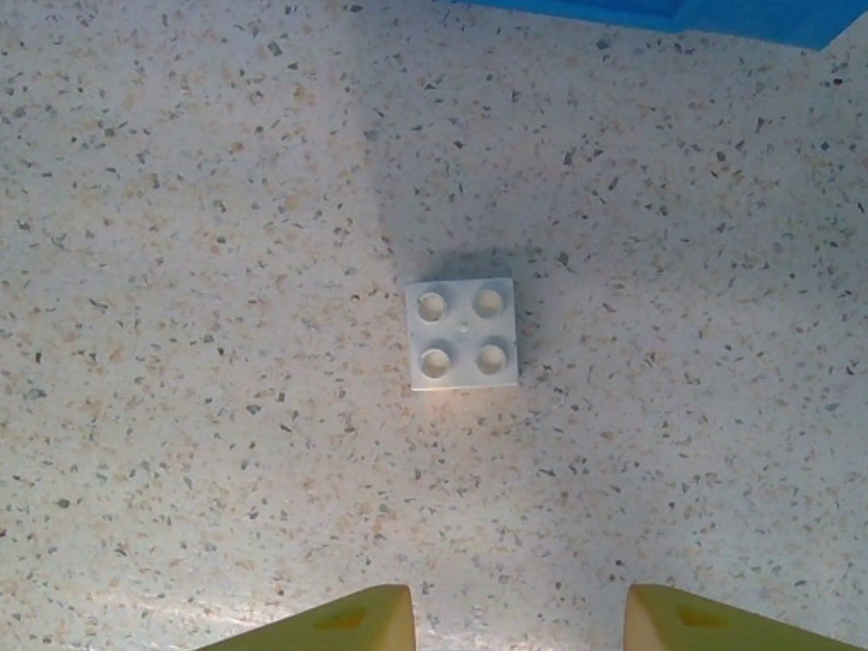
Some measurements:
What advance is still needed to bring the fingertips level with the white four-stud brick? Approx. 4.4 in.
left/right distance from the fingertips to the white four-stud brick Left 0.6 in.
